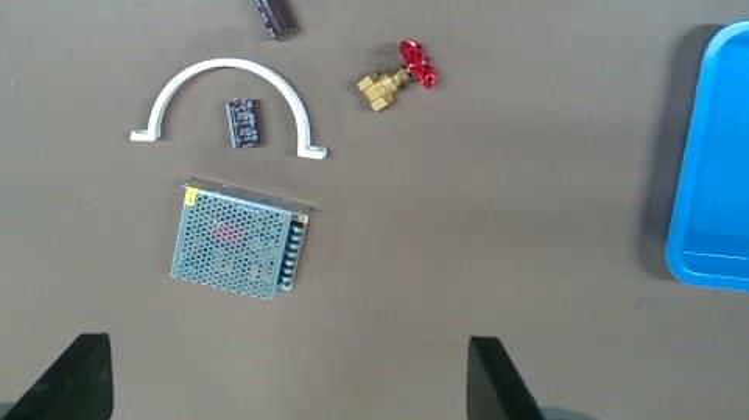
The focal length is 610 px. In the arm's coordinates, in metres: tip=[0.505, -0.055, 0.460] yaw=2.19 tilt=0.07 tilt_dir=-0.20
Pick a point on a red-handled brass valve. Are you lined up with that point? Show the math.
Red-handled brass valve: pixel (379, 87)
Spot straight below the gripper: (339, 141)
Error right in the picture ≈ 0.041 m
Error up in the picture ≈ 0.056 m
Picture right, in the arm's axes = (cos(yaw), sin(yaw)) = (cos(2.19), sin(2.19)) = (-0.580, 0.814)
Picture up, in the arm's axes = (-sin(yaw), cos(yaw)) = (-0.814, -0.580)
Move = error right × picture right + error up × picture up = 0.041 × (-0.580, 0.814) + 0.056 × (-0.814, -0.580) = (-0.069, 0.001) m
Goal = tip + move = (0.505, -0.055) + (-0.069, 0.001) = (0.436, -0.054) m
Distance to move = √((-0.069)² + 0.001²) = 0.069 m
Lined up (within 0.02 m)? 0.069 ≥ 0.02, so no
